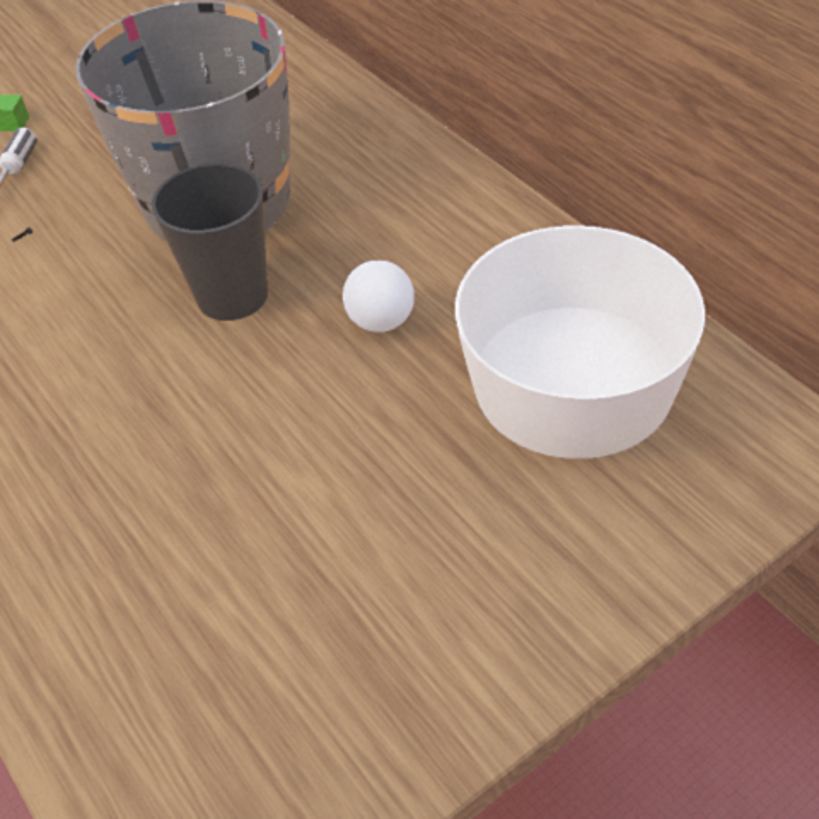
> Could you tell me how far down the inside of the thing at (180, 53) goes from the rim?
Approx. 15cm.
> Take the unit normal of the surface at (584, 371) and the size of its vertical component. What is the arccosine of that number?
Approx. 0°.
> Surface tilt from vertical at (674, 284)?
Approx. 7°.
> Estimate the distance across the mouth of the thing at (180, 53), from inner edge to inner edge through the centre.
Approx. 16cm.
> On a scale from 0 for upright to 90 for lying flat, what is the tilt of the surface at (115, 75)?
Approx. 5°.
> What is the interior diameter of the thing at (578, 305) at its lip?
Approx. 17cm.
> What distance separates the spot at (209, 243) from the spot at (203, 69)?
Approx. 25cm.
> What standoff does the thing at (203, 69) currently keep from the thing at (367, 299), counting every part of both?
Approx. 13cm.
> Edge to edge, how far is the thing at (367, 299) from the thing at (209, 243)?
Approx. 7cm.
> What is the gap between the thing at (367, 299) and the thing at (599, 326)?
Approx. 6cm.
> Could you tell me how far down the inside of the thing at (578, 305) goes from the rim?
Approx. 7cm.
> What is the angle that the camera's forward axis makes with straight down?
Approx. 41°.
